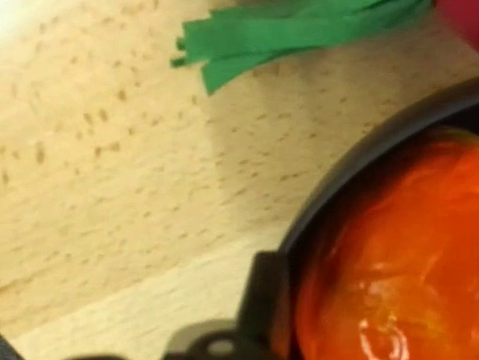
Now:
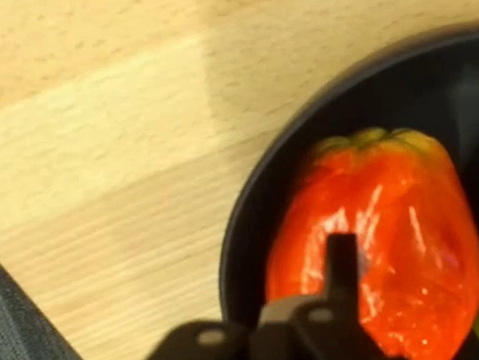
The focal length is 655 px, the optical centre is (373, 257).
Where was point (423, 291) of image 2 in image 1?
moved
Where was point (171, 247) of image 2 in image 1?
out of view
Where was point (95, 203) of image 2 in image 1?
out of view
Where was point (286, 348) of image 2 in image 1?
on the gripper
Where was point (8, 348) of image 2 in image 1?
out of view
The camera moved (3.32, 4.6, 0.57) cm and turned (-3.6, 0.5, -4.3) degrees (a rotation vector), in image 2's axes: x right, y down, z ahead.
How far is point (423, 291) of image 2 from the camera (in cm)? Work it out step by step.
In image 1: it moved, so can't triangulate
Depth by eye ≈ 20.0 cm
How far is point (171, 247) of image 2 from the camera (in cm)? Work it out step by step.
In image 1: out of view, so can't triangulate
Depth by eye ≈ 27.0 cm
